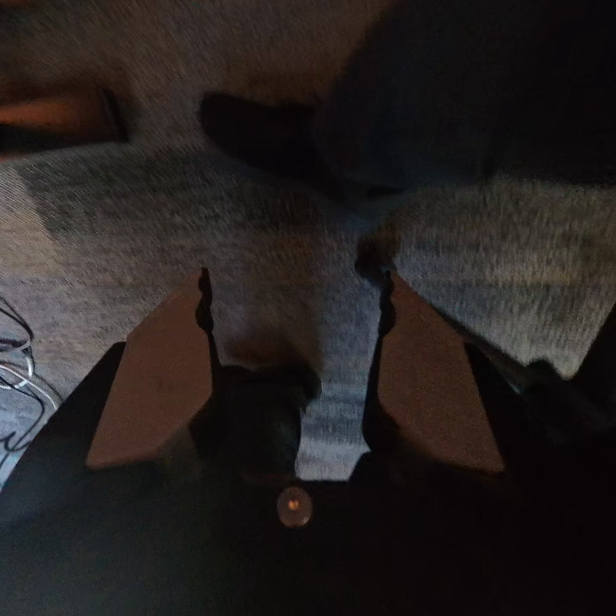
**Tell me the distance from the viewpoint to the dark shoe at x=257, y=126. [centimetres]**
42.5

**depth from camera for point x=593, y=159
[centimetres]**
15.8

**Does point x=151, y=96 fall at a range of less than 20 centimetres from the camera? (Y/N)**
N.

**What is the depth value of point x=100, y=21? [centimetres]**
41.7

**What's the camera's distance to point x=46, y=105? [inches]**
18.3

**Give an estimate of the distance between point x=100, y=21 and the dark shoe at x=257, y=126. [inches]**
11.1

